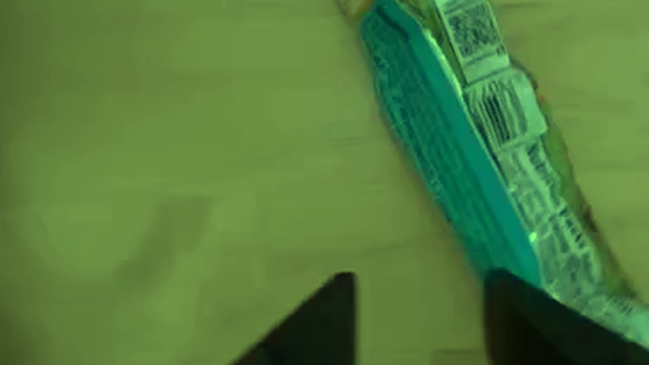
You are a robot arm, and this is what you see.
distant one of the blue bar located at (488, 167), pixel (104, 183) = Pixel (104, 183)
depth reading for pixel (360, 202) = 6.2 inches
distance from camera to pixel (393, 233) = 6.2 inches
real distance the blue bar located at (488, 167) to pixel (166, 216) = 3.6 inches
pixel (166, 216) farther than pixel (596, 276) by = 1.3 inches
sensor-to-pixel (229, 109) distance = 6.4 inches
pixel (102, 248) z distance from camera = 6.5 inches
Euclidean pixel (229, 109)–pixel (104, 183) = 1.7 inches
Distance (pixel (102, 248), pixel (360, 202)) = 3.0 inches
